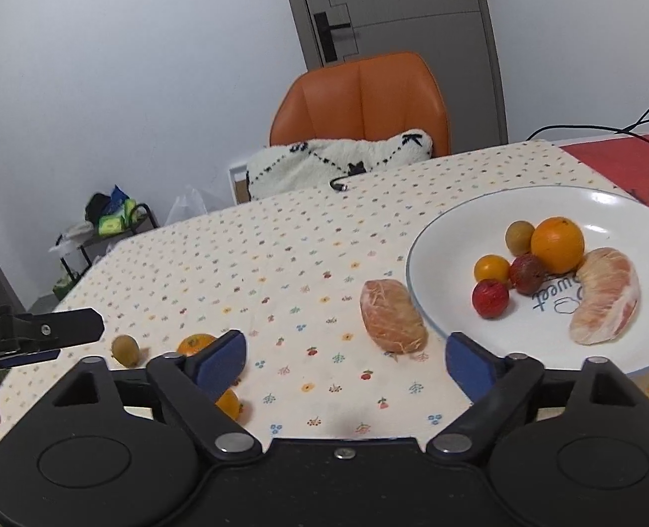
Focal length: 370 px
the depth at pixel column 552, row 226?
A. 217 mm
B. 433 mm
-> A
the depth at the white fruit plate at column 438, row 261?
A. 129 mm
B. 246 mm
C. 468 mm
D. 891 mm
-> B
the depth at the peeled pomelo segment at column 393, row 316?
A. 480 mm
B. 227 mm
-> B
the depth at pixel column 314, row 409?
A. 1450 mm
B. 389 mm
C. 751 mm
D. 202 mm
-> D
the depth at pixel column 501, row 138?
A. 1607 mm
B. 2363 mm
-> A
the depth at pixel column 291, row 479?
A. 97 mm
B. 50 mm
-> B
